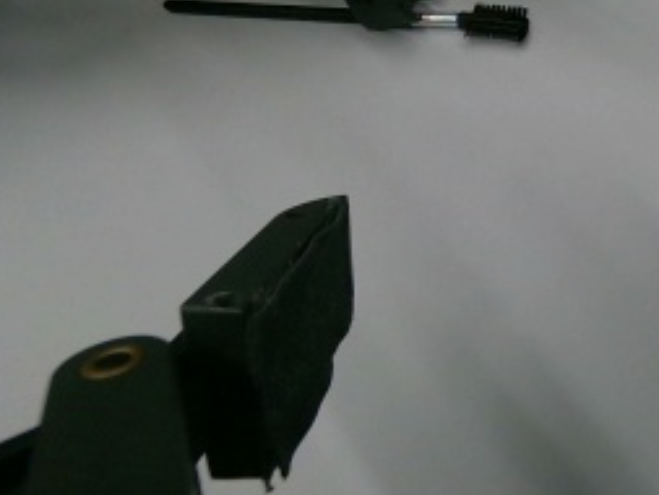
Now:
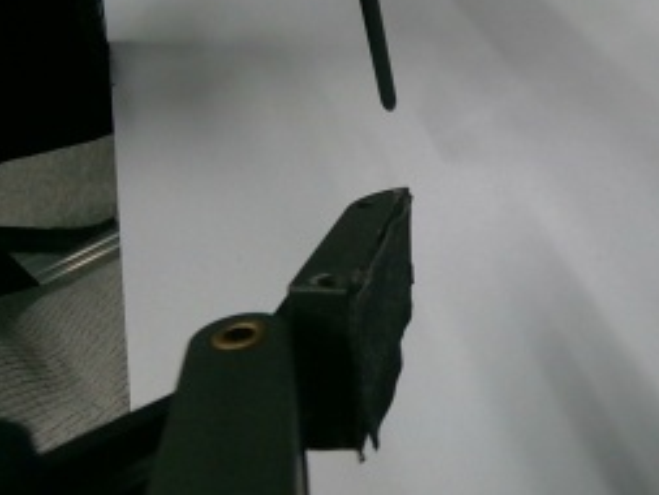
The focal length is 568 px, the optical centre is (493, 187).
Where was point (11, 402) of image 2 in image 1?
out of view
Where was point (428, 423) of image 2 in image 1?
[193, 260]
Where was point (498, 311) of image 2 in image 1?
[258, 168]
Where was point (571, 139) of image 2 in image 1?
[326, 35]
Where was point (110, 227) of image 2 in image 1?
out of view
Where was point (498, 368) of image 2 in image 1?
[258, 210]
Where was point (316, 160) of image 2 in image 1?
[72, 70]
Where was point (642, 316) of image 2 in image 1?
[381, 155]
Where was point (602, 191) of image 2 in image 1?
[351, 71]
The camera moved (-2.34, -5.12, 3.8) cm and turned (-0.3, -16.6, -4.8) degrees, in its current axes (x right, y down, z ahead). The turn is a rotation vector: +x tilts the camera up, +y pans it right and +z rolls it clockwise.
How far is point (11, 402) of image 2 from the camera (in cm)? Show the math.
Match in image 1: out of view, so can't triangulate
Depth ~ 29.0 cm
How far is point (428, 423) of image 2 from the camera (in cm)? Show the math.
Match in image 1: (193, 260)
Lens distortion: small
Without the rotation = (193, 260) rotated by (0.3, 16.6, 4.8) degrees = (376, 234)
Parallax in y = 234 - 423 = -189 px
Pixels from centre = 234 - 187 = 47 px
Depth = (focal length * move down - pixels from centre * move ahead) / parallax = (568 * (-5.12) - 47 * 3.8) / (-189) = (-2908.16 - 178.6) / (-189) = -3086.76 / (-189) = 16.3 cm
